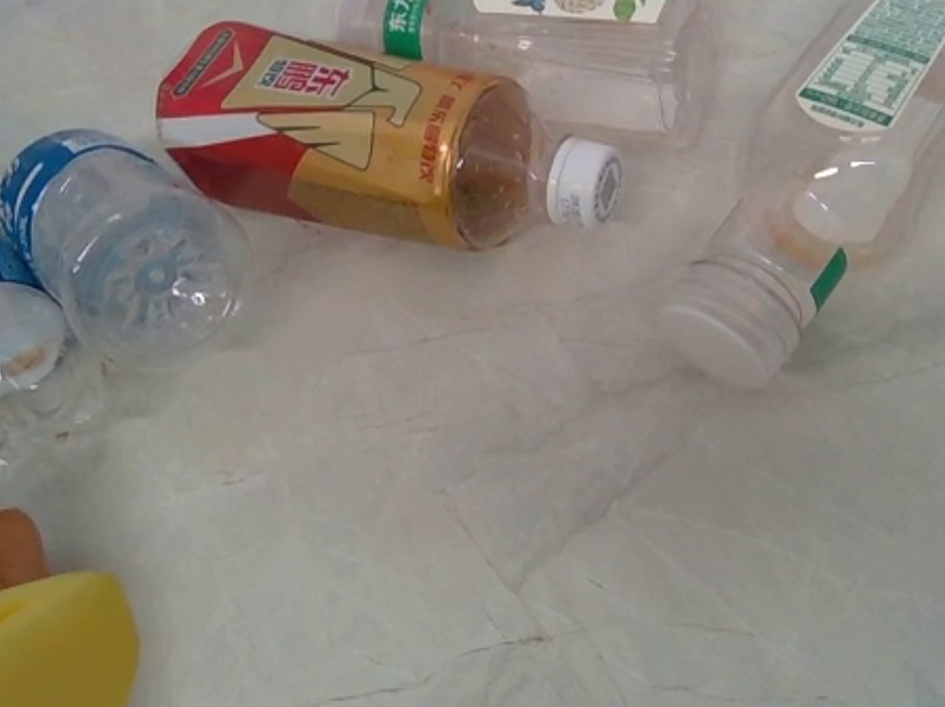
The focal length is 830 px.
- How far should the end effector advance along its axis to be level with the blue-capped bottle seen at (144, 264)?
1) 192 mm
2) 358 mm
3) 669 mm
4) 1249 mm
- 1
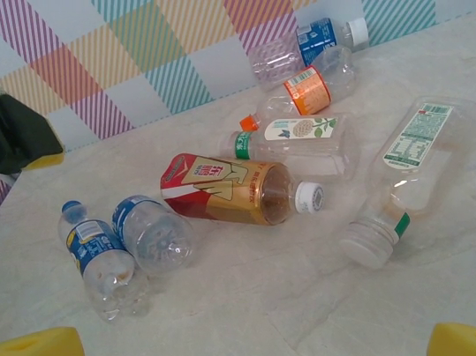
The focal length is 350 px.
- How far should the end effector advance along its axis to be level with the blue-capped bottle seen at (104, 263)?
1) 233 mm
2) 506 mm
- 1
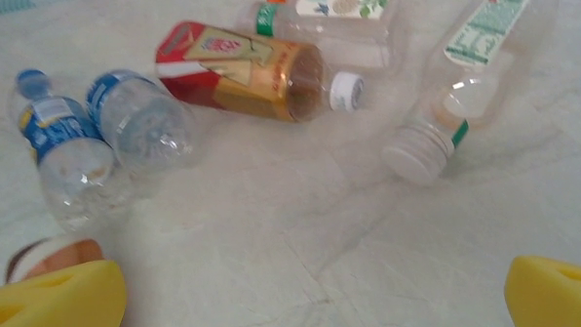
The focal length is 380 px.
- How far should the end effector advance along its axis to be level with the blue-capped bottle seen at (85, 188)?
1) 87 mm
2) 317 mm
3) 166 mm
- 3
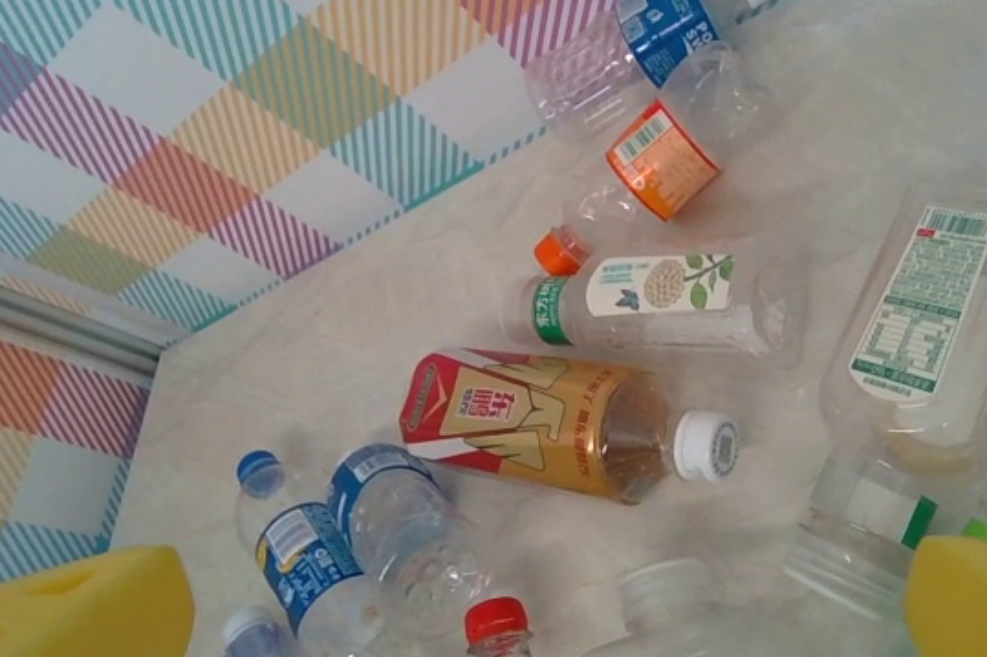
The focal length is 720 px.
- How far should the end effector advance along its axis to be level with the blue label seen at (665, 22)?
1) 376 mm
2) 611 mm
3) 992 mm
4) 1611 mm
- 1
